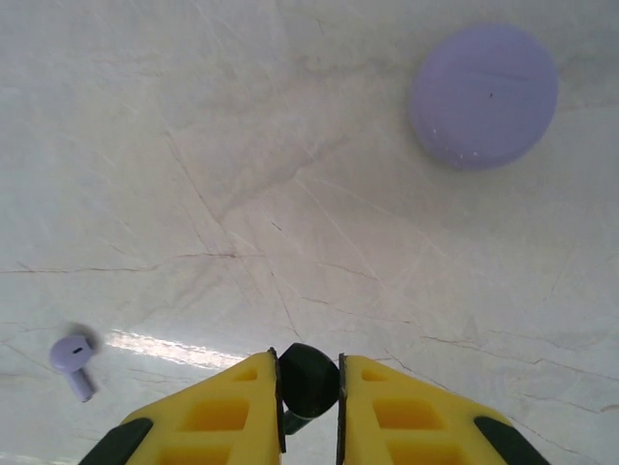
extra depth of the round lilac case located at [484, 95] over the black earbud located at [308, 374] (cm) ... 4
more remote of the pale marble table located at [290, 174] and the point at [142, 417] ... pale marble table located at [290, 174]
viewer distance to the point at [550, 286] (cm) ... 16
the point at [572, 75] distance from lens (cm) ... 14
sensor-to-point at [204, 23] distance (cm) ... 15
